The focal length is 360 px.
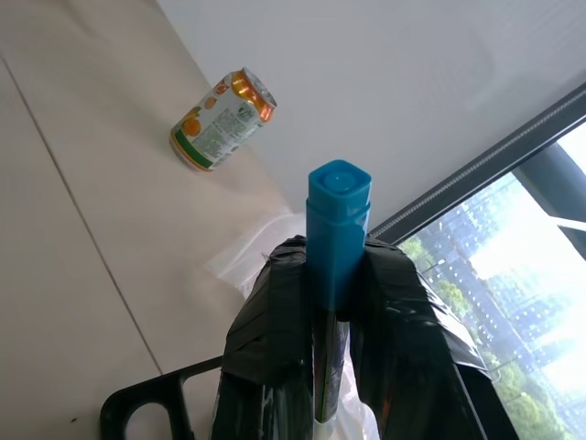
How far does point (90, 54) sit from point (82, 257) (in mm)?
246

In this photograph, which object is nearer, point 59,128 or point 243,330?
point 243,330

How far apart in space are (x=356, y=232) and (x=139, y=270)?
19.7 centimetres

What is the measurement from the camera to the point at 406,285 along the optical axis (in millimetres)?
67

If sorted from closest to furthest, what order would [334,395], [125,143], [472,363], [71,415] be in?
[472,363], [334,395], [71,415], [125,143]

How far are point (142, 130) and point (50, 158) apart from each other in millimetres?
137

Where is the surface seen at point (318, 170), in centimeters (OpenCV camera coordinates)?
(0.6, -1.0, 7.2)

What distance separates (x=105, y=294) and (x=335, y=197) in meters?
0.181

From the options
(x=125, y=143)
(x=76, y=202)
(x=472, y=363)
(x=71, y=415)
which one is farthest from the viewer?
(x=125, y=143)

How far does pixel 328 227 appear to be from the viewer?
6.9cm

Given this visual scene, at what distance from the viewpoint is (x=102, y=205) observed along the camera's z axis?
0.239 m

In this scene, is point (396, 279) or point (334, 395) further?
point (334, 395)

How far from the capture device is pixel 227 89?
0.341 meters

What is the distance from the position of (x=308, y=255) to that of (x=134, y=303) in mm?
173

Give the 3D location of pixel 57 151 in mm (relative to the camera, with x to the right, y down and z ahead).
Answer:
(-153, -45, 235)

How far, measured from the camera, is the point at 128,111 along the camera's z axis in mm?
353

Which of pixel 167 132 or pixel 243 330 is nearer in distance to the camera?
pixel 243 330

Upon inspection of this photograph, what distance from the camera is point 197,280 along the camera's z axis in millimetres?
273

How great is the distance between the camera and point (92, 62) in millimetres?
344

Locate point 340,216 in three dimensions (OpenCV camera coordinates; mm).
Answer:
(9, -1, 67)

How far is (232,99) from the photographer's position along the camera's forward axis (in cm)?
33.9

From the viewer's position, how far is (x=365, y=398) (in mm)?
72

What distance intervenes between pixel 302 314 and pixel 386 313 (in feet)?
0.048
